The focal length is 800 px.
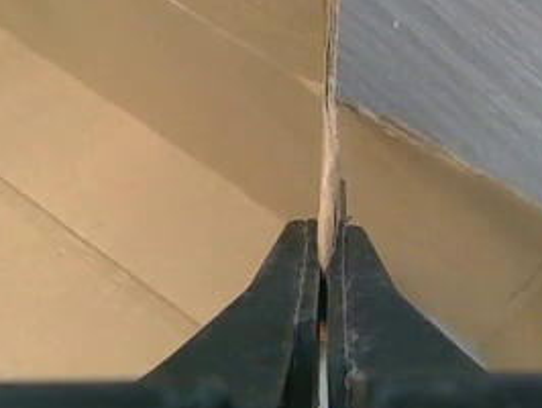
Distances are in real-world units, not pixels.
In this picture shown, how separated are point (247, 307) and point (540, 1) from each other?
0.331m

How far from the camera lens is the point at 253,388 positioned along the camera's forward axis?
0.251 ft

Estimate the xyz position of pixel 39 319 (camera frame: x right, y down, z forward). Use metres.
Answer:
(-0.103, 0.051, 0.374)

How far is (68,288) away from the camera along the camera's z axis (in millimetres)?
375

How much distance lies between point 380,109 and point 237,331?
0.296 meters

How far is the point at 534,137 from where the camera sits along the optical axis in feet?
1.208

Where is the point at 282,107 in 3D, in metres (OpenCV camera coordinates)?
(0.003, -0.027, 0.223)

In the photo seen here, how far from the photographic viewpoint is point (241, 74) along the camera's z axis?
0.220 metres

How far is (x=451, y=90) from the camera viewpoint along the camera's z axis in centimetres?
37.8

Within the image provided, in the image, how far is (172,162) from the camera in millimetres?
378

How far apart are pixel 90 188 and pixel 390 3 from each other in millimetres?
171

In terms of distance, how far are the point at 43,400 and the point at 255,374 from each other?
0.047 m

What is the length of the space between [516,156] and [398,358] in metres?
0.303

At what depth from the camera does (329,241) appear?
130mm

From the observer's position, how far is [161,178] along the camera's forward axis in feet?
1.241

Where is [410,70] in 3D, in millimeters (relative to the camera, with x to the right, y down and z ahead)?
(68, -65, 382)

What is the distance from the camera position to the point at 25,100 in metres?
0.396
